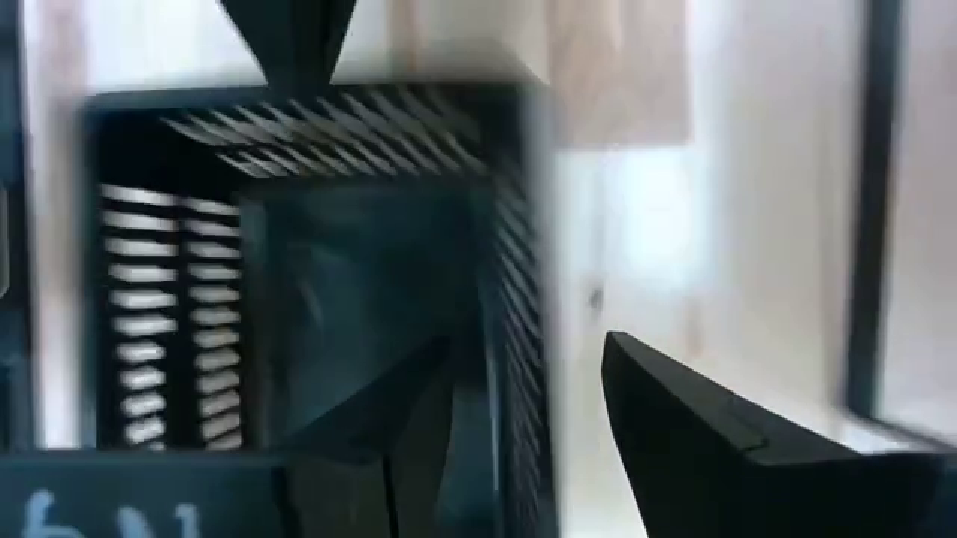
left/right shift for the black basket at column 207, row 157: Left by 10 cm
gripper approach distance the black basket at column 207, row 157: 6 cm
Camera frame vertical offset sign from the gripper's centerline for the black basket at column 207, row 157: Up
